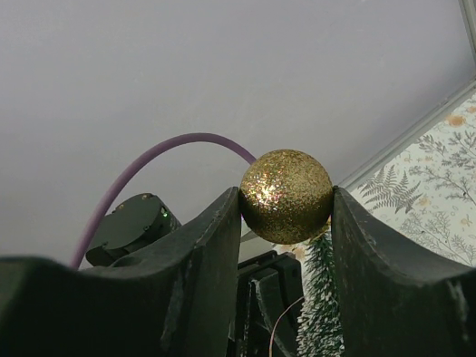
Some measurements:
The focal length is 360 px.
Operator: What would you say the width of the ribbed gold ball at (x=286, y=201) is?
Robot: 1.4 in
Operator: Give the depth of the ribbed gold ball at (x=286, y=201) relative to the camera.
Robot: 5.1 in
